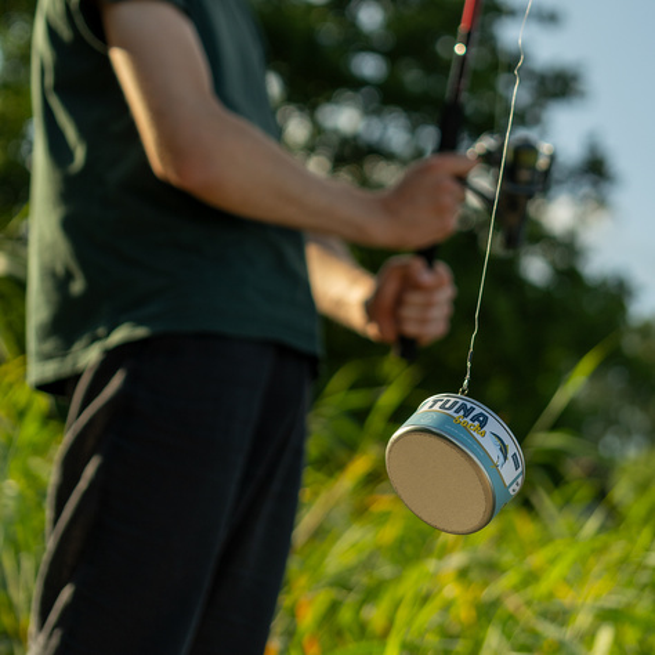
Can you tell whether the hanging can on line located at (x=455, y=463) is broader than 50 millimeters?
yes
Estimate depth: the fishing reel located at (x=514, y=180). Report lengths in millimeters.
roughly 1290 millimeters
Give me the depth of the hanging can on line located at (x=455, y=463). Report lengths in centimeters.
roughly 88.5 centimeters
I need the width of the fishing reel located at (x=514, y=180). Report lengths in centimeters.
roughly 7.3 centimeters
